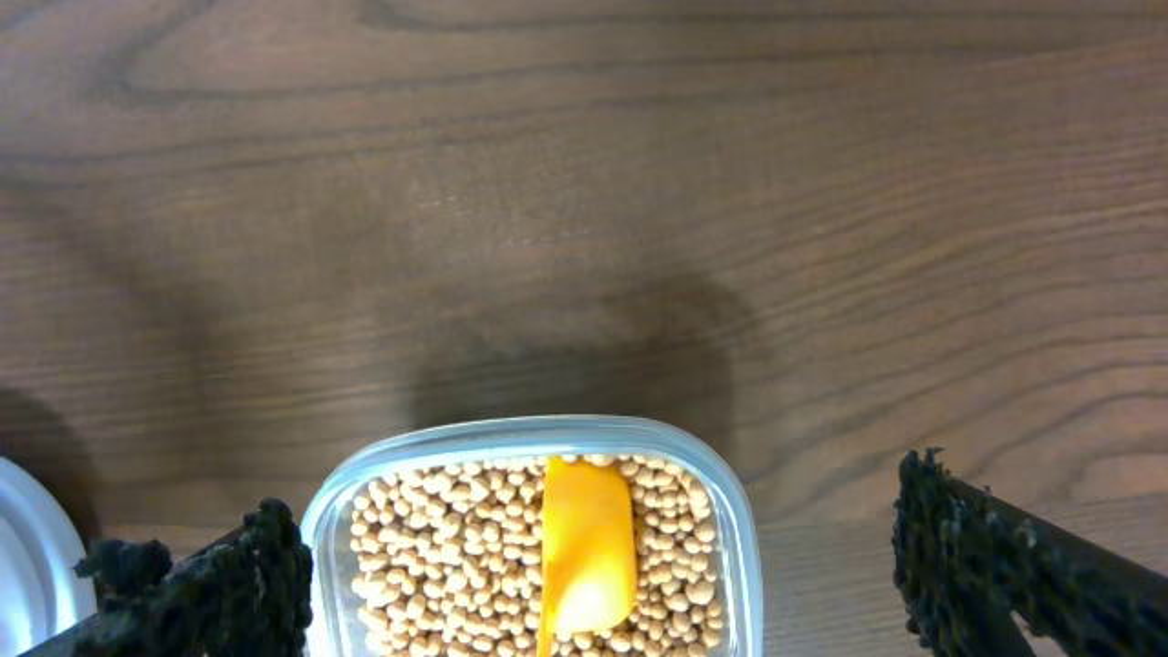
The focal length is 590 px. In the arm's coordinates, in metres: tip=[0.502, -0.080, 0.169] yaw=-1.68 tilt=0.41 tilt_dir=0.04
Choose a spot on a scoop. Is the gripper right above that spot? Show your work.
Scoop: at (590, 553)
Going straight down, the gripper lands at: (600, 418)
Error right in the picture ~ -0.003 m
Error up in the picture ~ -0.047 m
Picture right, in the arm's axes = (cos(yaw), sin(yaw)) = (cos(-1.68), sin(-1.68)) = (-0.109, -0.994)
Picture up, in the arm's axes = (-sin(yaw), cos(yaw)) = (0.994, -0.109)
Move = error right * picture right + error up * picture up = -0.003 * (-0.109, -0.994) + (-0.047) * (0.994, -0.109) = (-0.046, 0.008) m
New position = tip + move = (0.502, -0.080) + (-0.046, 0.008) = (0.456, -0.072) m
Length of the move = sqrt((-0.046)**2 + 0.008**2) = 0.047 m
Lined up (within 0.02 m)? 0.047 >= 0.02, so no
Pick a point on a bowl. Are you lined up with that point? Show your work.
Bowl: at (561, 435)
Going straight down, the gripper lands at: (600, 418)
Error right in the picture ~ -0.014 m
Error up in the picture ~ -0.007 m
Picture right, in the arm's axes = (cos(yaw), sin(yaw)) = (cos(-1.68), sin(-1.68)) = (-0.109, -0.994)
Picture up, in the arm's axes = (-sin(yaw), cos(yaw)) = (0.994, -0.109)
Move = error right * picture right + error up * picture up = -0.014 * (-0.109, -0.994) + (-0.007) * (0.994, -0.109) = (-0.005, 0.015) m
New position = tip + move = (0.502, -0.080) + (-0.005, 0.015) = (0.497, -0.065) m
Length of the move = sqrt((-0.005)**2 + 0.015**2) = 0.016 m
Lined up (within 0.02 m)? 0.016 < 0.02, so yes
